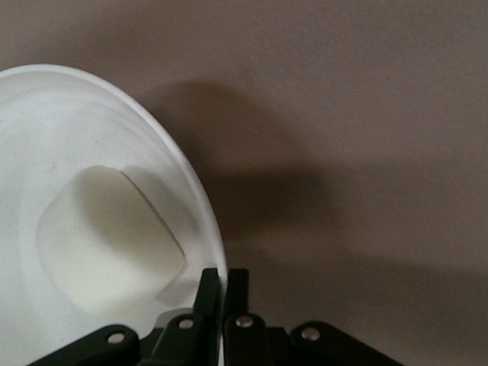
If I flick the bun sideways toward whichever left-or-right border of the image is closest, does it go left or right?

left

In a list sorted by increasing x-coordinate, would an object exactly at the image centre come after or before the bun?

after

